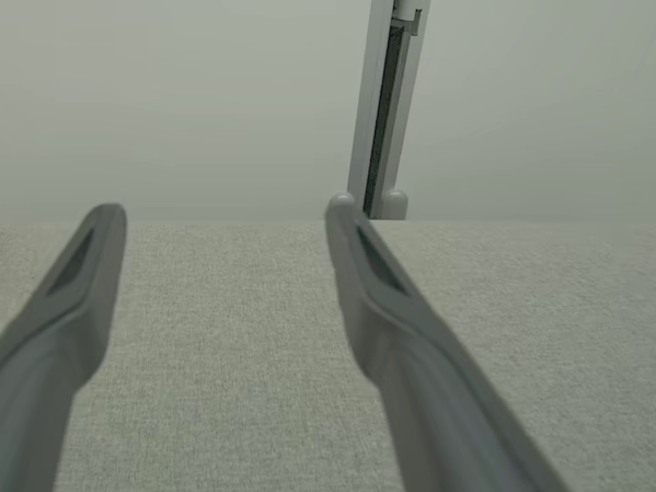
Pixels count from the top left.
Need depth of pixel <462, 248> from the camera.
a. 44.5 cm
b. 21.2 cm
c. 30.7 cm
a
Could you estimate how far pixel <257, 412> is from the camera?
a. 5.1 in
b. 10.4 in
b
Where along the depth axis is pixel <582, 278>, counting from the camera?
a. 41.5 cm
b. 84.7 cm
a
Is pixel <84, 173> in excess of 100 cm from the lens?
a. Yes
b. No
b
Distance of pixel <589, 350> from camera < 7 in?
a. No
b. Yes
a
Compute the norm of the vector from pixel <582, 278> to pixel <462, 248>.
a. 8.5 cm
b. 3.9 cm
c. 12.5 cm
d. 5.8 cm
a
